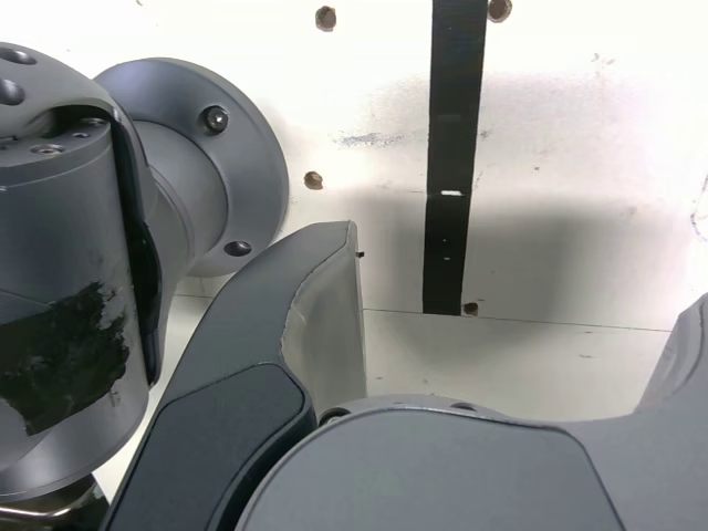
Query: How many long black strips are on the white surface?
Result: Just one
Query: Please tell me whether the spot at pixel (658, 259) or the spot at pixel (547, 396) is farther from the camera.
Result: The more distant is the spot at pixel (547, 396).
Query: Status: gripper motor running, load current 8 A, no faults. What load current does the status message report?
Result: The reported load current is 8 A.
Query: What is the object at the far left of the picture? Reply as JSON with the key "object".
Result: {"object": "grey robot arm joint"}
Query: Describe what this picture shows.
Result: A robot's grey gripper fingers and part of a grey robot arm are seen close up against a scuffed white surface with small holes and a black strip.
